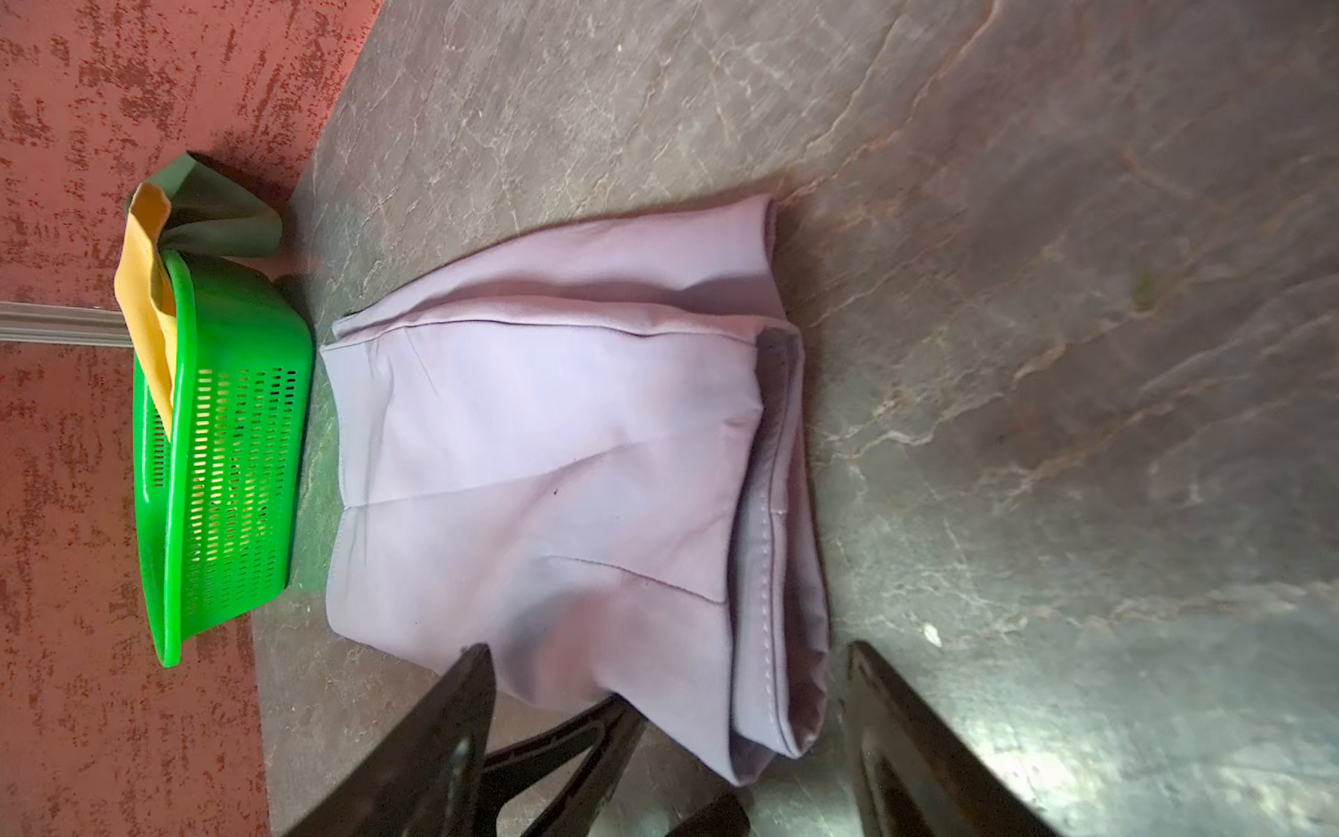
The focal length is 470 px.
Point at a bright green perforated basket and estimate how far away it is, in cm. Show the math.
Location: (216, 483)
Opposite edges: (192, 635), (235, 264)
Apparent span = √((235 − 192)² + (635 − 264)²) = 373 px
Real span ≈ 33.9 cm
Depth = focal length × real span / apparent span = 470 × 33.9 / 373 = 42.7 cm
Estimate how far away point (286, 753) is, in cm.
55.0
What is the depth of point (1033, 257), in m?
0.122
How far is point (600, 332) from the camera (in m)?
0.174
